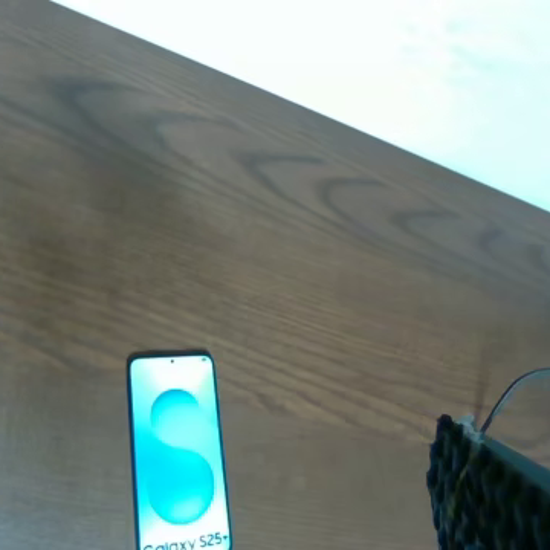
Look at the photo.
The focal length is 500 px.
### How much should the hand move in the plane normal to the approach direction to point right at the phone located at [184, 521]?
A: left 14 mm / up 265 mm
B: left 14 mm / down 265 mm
B

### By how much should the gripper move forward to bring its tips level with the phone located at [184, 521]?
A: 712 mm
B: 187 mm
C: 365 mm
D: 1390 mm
B

